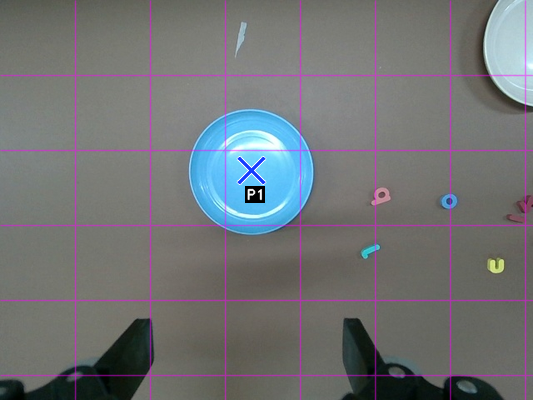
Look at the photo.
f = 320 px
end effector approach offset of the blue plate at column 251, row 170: 0.374 m
